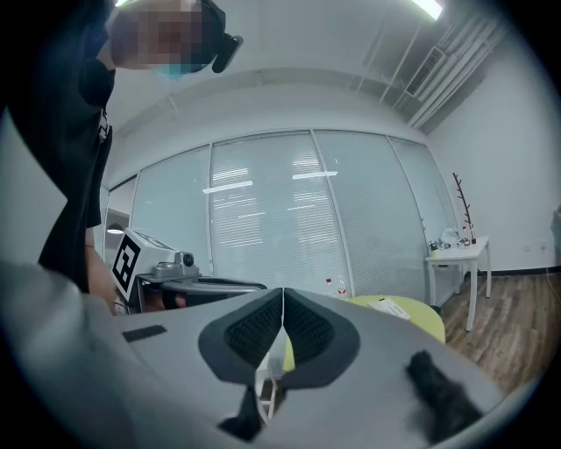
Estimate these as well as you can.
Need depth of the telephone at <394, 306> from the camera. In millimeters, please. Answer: Roughly 532 millimeters
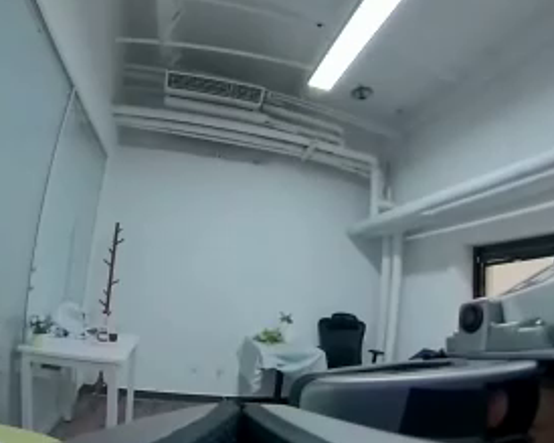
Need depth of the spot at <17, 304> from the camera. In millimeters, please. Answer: Roughly 1250 millimeters
